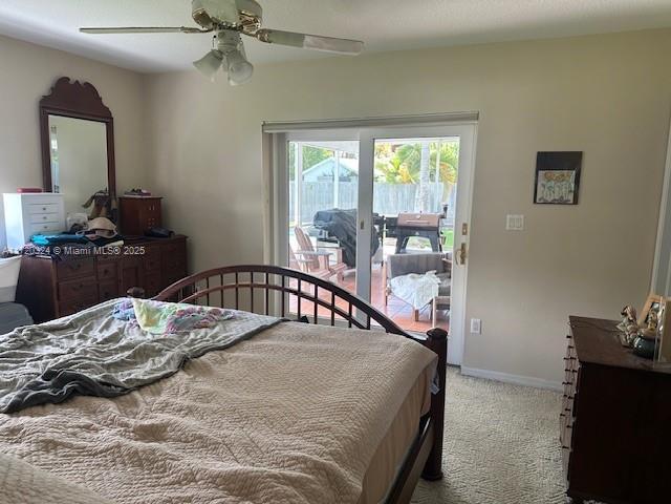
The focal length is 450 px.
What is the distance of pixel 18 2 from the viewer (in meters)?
2.58

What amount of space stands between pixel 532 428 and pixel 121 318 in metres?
2.41

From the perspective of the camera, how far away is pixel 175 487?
1.01 meters

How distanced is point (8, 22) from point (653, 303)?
13.2ft

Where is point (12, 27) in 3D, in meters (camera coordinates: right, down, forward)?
(-2.17, -1.50, 3.01)

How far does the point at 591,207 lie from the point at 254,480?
288 centimetres

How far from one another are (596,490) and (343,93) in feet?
9.90

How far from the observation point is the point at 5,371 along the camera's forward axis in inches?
62.7

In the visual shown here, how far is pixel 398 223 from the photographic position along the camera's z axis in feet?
12.2

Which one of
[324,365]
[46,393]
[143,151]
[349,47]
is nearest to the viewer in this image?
[46,393]

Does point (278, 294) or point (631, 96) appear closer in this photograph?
point (631, 96)

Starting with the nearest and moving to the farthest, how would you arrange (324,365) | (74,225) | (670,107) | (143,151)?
(324,365) → (670,107) → (74,225) → (143,151)

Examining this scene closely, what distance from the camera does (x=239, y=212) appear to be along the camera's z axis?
4.11m

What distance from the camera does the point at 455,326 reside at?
365cm

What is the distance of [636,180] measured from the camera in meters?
2.91

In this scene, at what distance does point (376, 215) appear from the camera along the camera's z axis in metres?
3.78

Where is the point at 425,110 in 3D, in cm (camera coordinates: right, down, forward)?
(67, -106, 336)

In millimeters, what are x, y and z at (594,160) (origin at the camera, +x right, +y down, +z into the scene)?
(1725, -610, 2986)

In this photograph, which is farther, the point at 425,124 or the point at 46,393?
the point at 425,124

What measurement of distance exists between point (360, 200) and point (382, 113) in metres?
0.72

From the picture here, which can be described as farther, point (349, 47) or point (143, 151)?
point (143, 151)

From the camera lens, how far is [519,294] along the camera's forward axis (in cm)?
328

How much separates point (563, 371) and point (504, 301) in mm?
630
